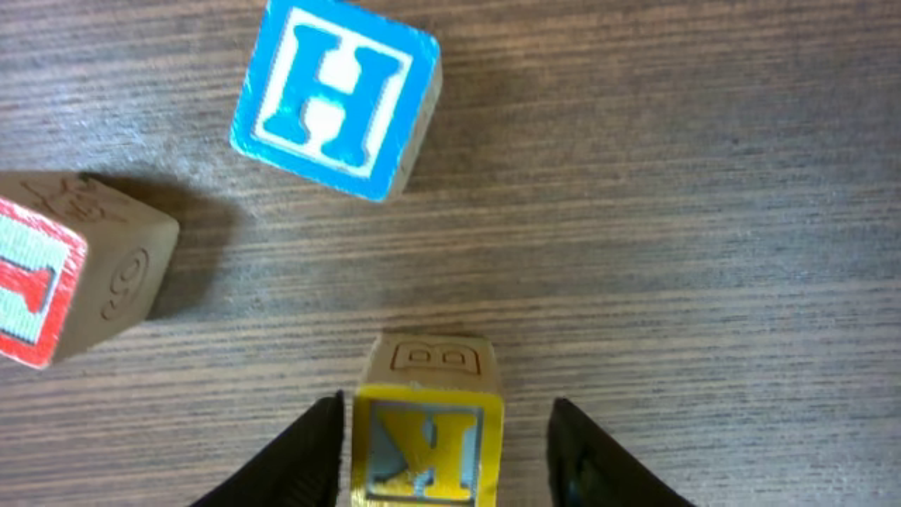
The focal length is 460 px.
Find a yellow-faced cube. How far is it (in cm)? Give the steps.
Pixel: (421, 421)
Edges: (352, 419), (503, 419)
Size in pixels = 503 − 352 = 151 px
Actual size ≈ 2.9 cm
Distance = focal length × actual size ÷ size in pixels = 460 × 2.9 ÷ 151 = 8.8 cm
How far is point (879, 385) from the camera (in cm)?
12.2
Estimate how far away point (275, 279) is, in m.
0.119
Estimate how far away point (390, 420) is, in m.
0.087
